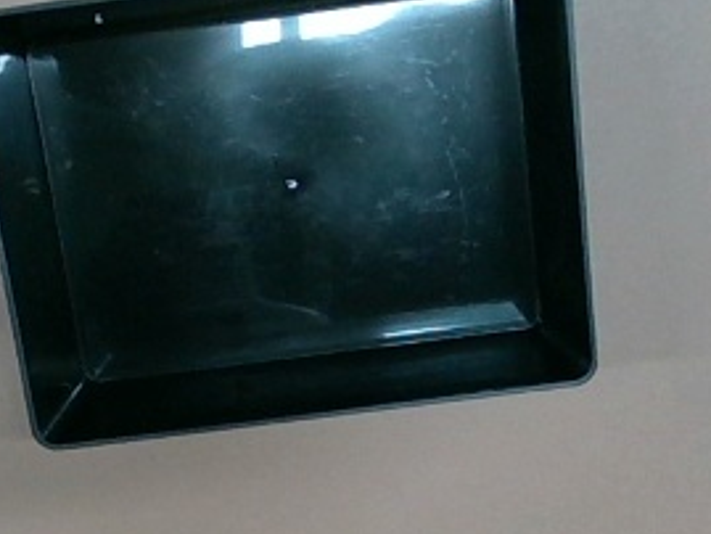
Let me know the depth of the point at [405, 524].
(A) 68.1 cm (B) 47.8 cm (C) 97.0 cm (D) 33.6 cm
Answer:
(A)
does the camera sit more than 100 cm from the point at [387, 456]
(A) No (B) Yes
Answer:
(A)
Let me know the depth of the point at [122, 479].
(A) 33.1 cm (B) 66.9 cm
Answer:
(B)
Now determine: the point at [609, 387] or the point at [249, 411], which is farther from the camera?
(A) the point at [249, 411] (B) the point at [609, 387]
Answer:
(B)
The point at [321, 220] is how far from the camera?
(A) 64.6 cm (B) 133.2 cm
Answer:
(A)
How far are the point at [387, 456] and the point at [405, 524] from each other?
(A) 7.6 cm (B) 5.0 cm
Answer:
(B)
